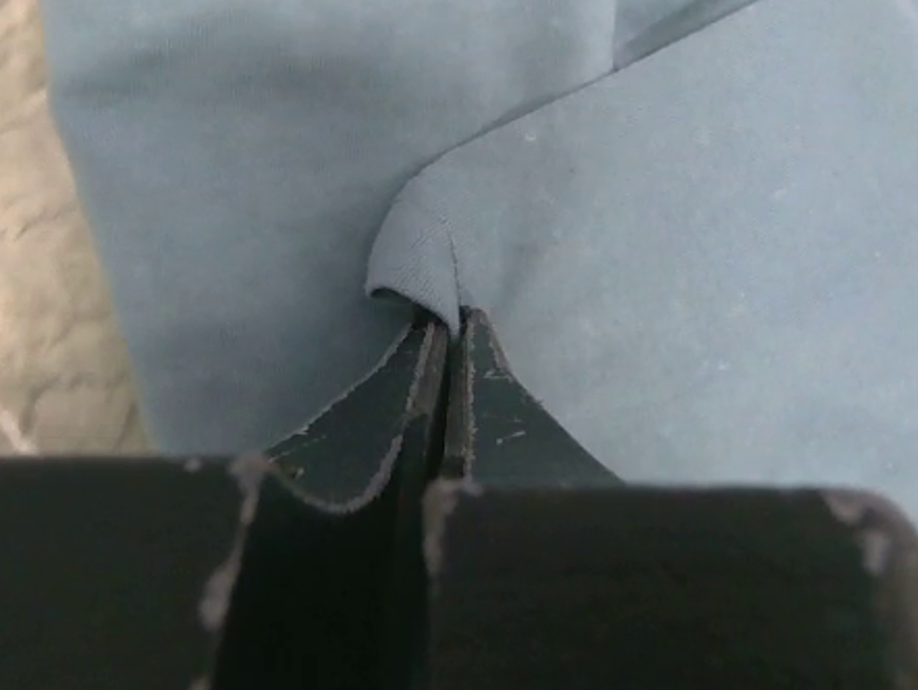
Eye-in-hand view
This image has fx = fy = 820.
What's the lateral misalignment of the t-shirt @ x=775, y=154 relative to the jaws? Close to 71 millimetres right.
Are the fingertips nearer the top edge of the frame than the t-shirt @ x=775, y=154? No.
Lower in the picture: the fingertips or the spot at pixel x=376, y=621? The spot at pixel x=376, y=621 is lower in the picture.
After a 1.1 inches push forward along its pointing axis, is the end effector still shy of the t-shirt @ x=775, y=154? Yes.
